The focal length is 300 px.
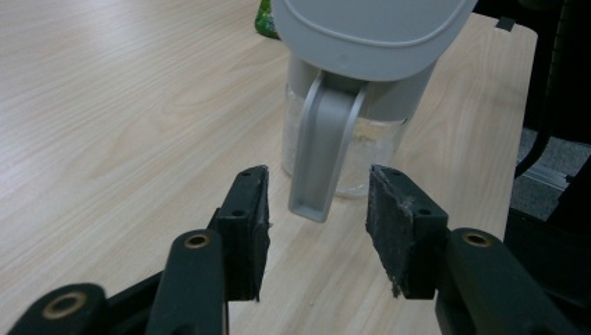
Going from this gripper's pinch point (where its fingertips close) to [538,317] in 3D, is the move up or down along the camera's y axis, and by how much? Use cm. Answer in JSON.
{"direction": "down", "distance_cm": 1.6}

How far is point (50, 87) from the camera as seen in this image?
257 millimetres

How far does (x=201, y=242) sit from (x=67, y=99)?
25.1cm

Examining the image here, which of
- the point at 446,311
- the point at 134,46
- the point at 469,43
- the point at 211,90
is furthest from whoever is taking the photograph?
the point at 469,43

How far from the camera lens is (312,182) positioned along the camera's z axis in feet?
0.48

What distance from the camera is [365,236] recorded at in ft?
0.60

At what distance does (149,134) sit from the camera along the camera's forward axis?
0.749ft

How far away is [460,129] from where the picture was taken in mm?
261

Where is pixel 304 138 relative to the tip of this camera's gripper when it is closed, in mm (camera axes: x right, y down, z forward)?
(-6, -20, 20)

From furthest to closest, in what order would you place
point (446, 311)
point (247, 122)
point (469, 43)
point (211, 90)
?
point (469, 43)
point (211, 90)
point (247, 122)
point (446, 311)

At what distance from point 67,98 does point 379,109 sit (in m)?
0.25

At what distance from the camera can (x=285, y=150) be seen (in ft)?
0.65

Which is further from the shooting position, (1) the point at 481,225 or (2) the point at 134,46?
(2) the point at 134,46

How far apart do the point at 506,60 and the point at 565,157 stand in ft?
3.38

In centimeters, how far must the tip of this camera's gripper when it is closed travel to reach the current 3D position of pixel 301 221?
7.9

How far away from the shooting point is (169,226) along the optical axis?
0.18 m

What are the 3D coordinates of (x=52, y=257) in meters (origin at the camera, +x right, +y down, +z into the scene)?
(-0.131, 0.048, 0.161)

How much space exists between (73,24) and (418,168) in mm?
391

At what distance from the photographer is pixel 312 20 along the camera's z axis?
0.12 metres

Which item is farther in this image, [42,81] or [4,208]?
[42,81]

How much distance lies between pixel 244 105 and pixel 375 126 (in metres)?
0.14

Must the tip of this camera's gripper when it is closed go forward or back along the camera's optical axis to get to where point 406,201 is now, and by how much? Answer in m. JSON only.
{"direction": "back", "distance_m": 0.038}

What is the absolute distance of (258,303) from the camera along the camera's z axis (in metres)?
0.15

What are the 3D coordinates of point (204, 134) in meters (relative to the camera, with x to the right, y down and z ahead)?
(-0.070, -0.025, 0.233)

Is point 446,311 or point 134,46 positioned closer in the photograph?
point 446,311

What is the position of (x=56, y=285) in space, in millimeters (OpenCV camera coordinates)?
(-121, 60, 152)

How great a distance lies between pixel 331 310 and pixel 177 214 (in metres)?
0.10
